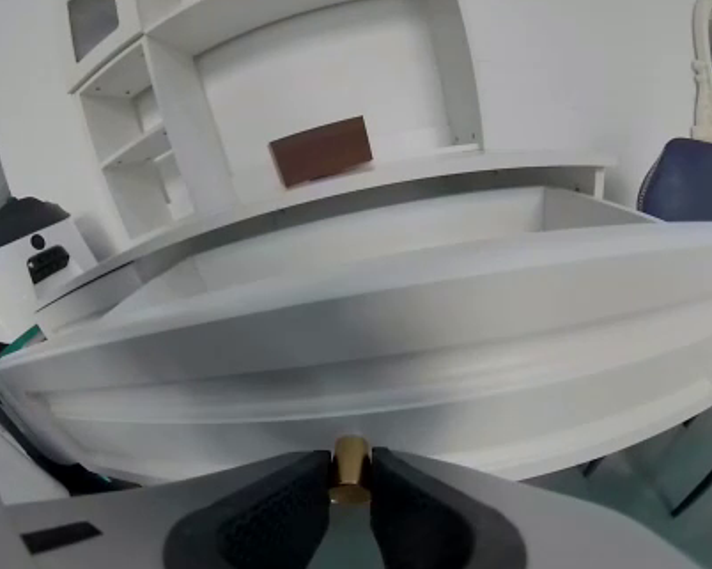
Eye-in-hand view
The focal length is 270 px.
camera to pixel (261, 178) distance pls 31.3 in
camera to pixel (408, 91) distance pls 27.0 in
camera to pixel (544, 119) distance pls 21.0 in
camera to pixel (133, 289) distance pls 11.9 in
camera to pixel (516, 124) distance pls 20.6 in
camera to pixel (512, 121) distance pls 20.4 in
